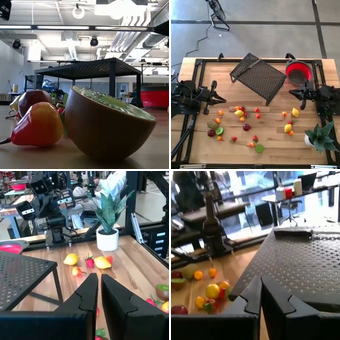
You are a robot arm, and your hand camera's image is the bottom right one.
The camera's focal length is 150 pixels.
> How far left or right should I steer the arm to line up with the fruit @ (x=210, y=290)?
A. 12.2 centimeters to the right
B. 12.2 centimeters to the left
B
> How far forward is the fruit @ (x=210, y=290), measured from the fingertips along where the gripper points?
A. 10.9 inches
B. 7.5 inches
A
